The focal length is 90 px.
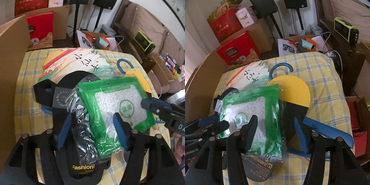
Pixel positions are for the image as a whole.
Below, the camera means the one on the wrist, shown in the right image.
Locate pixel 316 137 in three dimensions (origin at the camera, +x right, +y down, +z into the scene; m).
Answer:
(0.036, 0.041, 0.067)

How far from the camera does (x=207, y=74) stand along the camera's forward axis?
25.5 centimetres

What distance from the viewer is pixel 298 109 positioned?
0.135 m

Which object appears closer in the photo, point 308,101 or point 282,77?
point 308,101

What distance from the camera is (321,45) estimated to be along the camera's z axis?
50.5cm

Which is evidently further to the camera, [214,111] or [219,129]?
[214,111]

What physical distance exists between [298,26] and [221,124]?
1.040 m

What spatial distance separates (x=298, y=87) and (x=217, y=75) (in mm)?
337

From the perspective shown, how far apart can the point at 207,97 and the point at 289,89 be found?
0.969ft

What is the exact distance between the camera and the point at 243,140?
6.8 centimetres

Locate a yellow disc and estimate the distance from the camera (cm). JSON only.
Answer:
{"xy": [291, 88], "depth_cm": 16.0}

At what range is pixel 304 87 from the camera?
15.2 cm

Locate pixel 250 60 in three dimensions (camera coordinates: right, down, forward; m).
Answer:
(-0.209, -0.249, 0.616)

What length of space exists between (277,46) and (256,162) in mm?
755

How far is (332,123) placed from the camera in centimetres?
12.5

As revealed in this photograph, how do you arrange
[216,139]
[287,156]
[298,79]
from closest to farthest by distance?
[216,139], [287,156], [298,79]

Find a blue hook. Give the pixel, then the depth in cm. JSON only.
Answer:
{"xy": [285, 64], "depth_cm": 19.6}

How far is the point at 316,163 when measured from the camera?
38mm

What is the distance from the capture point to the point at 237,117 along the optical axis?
142 mm
